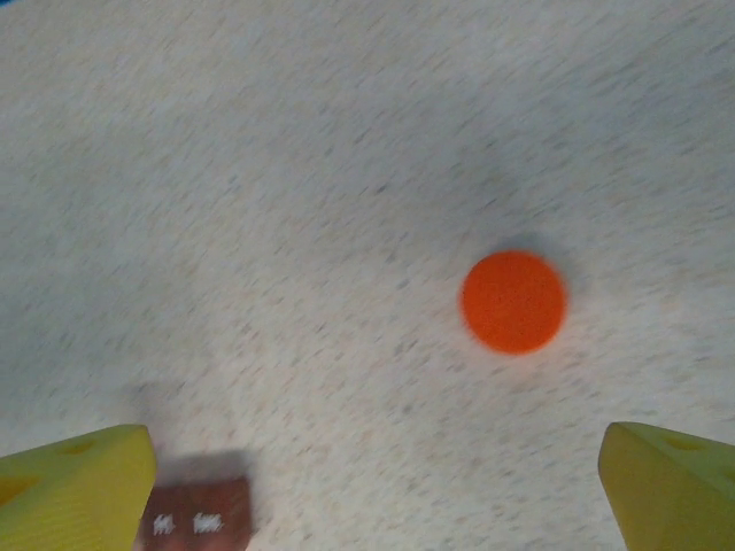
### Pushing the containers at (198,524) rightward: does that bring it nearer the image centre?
Yes

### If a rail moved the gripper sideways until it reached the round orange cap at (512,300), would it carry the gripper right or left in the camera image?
Right

